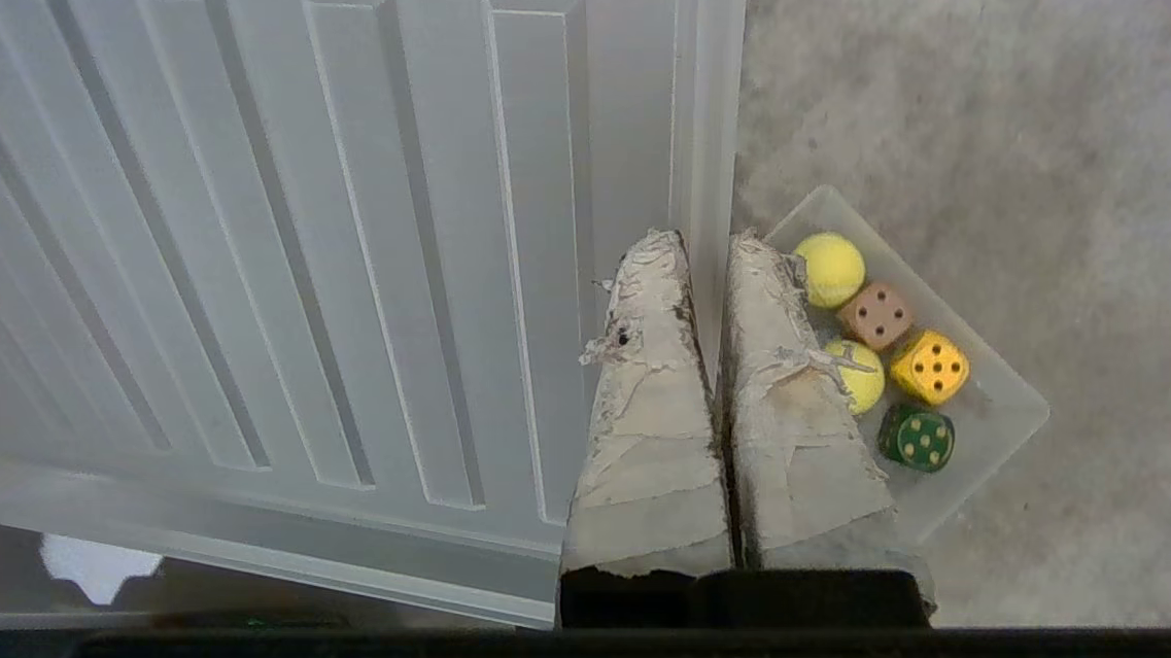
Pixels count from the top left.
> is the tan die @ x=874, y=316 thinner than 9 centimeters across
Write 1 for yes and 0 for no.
1
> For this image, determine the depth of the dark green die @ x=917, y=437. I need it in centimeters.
approximately 56.1 centimeters
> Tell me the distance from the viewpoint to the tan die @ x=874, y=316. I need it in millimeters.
approximately 574 millimeters
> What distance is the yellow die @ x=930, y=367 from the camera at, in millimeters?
approximately 566 millimeters
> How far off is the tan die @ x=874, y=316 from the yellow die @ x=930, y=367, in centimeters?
approximately 6.3 centimeters
